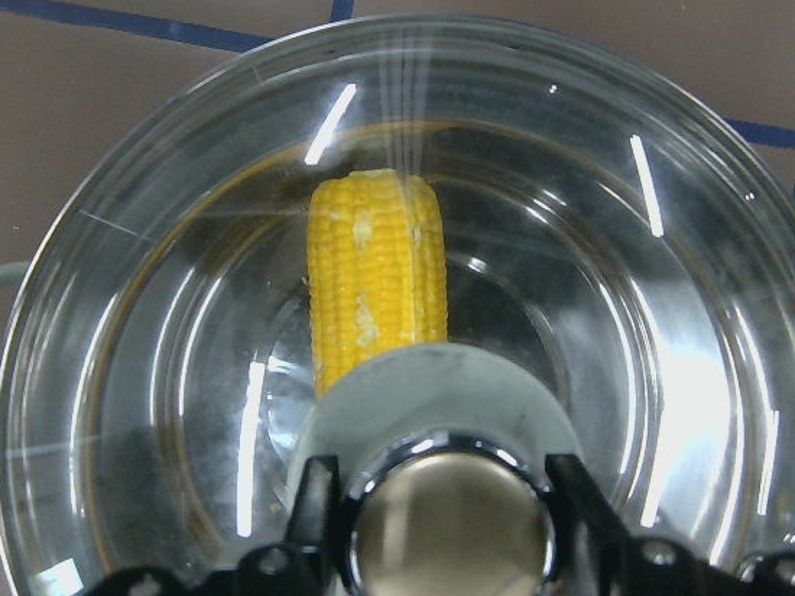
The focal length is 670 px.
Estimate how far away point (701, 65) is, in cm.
32.9
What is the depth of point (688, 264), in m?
0.218
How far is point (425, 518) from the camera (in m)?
0.132
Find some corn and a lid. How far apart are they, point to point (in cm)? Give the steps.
Corn: at (377, 259), depth ≈ 22.7 cm
Lid: at (688, 385), depth ≈ 23.6 cm
Difference across the image ≈ 11.8 cm
Depth difference = 23.6 - 22.7 = 0.9 cm
Total distance = sqrt(difference across the image^2 + depth difference^2) = sqrt(11.8^2 + 0.9^2) = 11.8 cm
